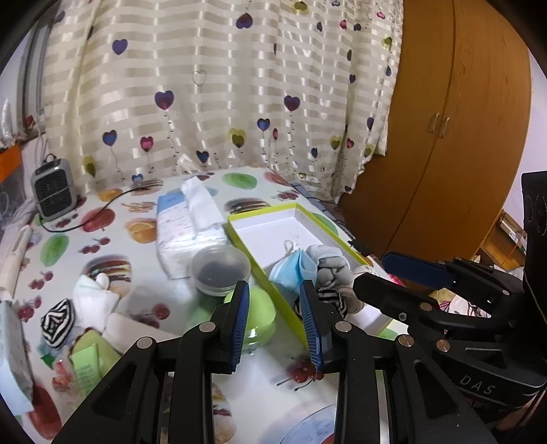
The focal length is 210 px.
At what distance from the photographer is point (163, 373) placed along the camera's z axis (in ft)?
0.203

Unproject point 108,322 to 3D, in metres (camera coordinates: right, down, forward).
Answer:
(-0.190, 0.105, 0.172)

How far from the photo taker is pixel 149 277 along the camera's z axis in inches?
10.30

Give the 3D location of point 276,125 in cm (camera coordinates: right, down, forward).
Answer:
(1.3, -40.2, 72.2)

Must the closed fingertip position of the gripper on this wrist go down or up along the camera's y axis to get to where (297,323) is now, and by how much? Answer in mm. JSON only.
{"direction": "down", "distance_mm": 69}

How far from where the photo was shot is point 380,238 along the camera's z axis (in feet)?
3.341

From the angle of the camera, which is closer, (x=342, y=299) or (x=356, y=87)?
(x=342, y=299)

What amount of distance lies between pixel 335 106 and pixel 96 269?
970 mm

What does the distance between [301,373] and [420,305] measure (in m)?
0.172

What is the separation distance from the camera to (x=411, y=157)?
2.509ft

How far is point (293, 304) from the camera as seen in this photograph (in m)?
0.254

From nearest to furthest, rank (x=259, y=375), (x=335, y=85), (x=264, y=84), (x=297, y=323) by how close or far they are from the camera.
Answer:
(x=259, y=375), (x=297, y=323), (x=264, y=84), (x=335, y=85)

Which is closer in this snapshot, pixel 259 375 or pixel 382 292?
pixel 382 292

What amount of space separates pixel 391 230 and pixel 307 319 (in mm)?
1035

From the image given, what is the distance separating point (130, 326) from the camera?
0.179 m

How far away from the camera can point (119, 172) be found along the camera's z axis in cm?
48.6

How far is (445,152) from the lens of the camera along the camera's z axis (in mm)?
611

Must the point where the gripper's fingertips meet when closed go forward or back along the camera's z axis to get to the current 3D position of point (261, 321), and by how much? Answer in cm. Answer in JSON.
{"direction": "forward", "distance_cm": 5.3}

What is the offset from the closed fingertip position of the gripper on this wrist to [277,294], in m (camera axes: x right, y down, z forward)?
(0.006, 0.040, 0.116)

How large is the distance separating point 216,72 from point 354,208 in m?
0.956

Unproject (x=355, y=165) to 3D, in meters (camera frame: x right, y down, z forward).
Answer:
(0.399, -0.322, 0.926)

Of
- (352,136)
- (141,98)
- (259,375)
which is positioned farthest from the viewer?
(352,136)

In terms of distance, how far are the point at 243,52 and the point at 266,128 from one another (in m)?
0.281

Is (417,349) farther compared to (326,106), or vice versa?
(326,106)

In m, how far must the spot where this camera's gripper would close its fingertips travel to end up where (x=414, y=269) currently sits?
0.107

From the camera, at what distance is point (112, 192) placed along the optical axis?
41.8 cm

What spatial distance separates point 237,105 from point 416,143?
768mm
